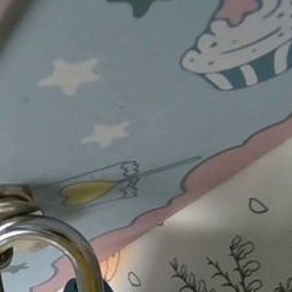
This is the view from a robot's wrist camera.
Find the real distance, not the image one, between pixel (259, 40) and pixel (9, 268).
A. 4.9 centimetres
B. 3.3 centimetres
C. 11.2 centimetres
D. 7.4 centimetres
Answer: D
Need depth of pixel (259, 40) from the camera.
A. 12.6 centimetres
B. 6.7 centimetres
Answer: B
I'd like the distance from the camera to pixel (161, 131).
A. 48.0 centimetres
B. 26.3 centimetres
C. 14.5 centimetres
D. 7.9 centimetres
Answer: D
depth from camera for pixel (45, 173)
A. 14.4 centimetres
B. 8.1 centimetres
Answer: B
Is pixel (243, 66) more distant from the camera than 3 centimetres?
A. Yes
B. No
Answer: A
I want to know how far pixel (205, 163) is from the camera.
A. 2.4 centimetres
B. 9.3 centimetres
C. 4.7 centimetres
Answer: B
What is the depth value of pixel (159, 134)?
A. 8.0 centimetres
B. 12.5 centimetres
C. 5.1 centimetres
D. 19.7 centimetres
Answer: A
